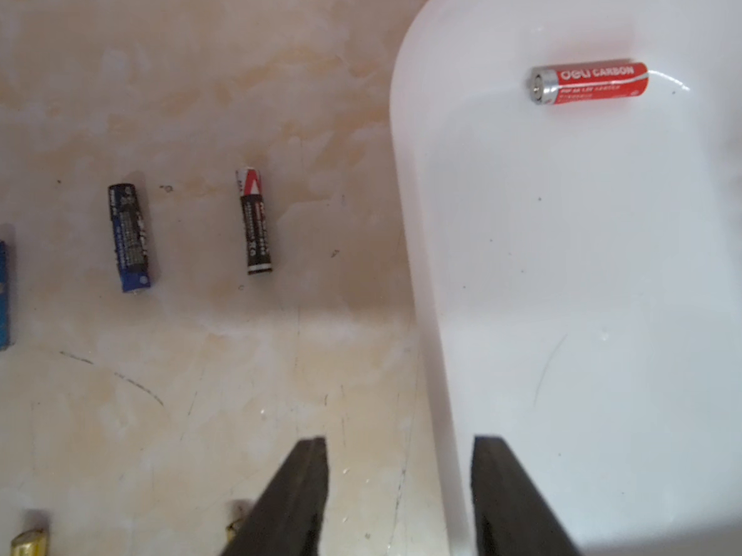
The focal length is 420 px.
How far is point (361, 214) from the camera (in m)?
0.187
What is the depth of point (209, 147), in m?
0.189
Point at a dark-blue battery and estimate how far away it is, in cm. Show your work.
Pixel: (121, 194)
Endpoints: (122, 183), (136, 290)
Span in the image = sqrt((136 - 122)^2 + (290 - 183)^2) = 108 px
Actual span ≈ 4.3 cm
Depth = focal length * actual span / span in the image = 420 * 4.3 / 108 = 16.7 cm
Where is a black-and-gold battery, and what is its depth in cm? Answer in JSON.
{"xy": [29, 546], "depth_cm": 15.9}
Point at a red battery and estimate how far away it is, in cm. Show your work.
Pixel: (609, 79)
Endpoints: (529, 87), (648, 75)
Span in the image = sqrt((648 - 529)^2 + (87 - 75)^2) = 120 px
Actual span ≈ 5.1 cm
Depth = focal length * actual span / span in the image = 420 * 5.1 / 120 = 17.9 cm
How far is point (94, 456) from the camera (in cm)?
17.0
